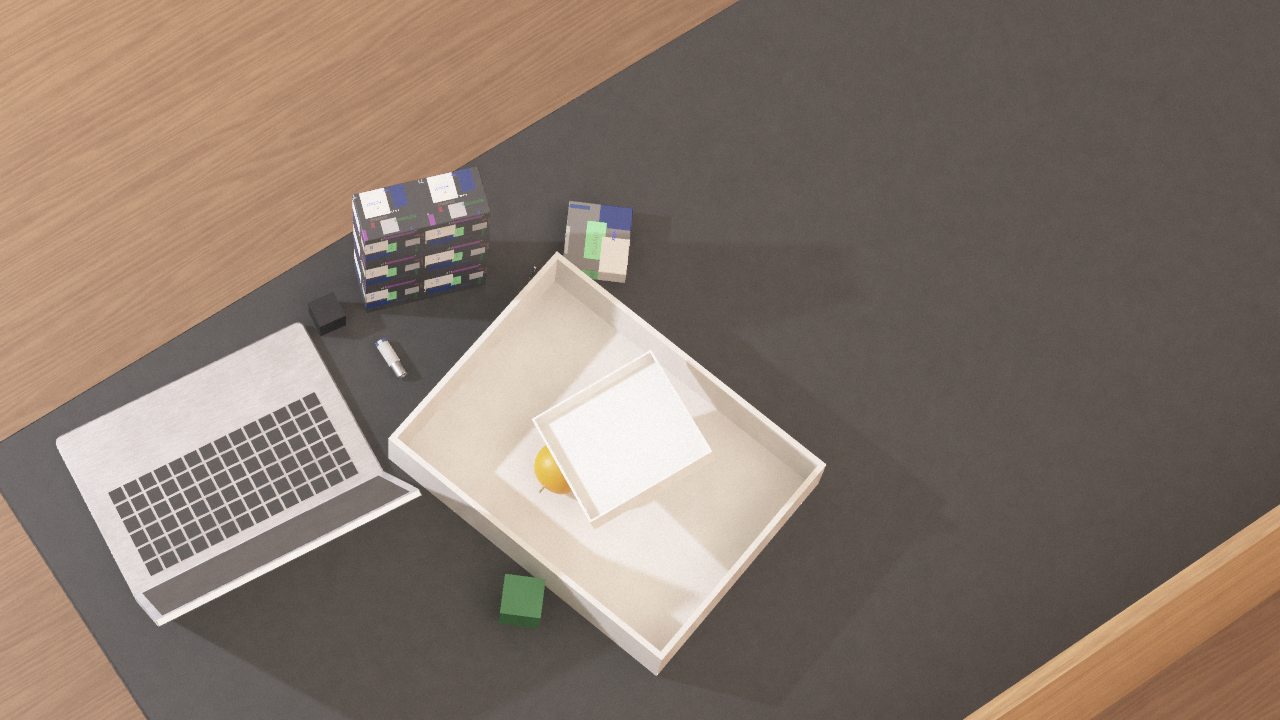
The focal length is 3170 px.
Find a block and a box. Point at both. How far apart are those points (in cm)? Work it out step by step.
Block: pixel (522, 601), depth ~ 356.9 cm
Box: pixel (598, 240), depth ~ 373.9 cm
Gap in the image plane ~ 42.2 cm
Depth gap = 373.9 - 356.9 = 17.0 cm
Total distance = sqrt(gap in the image plane**2 + depth gap**2) = sqrt(42.2**2 + 17.0**2) = 45.5 cm
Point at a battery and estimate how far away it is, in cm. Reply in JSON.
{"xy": [391, 358], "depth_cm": 368.6}
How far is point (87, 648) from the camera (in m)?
4.25
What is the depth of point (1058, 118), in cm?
386.6
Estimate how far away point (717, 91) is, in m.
3.84
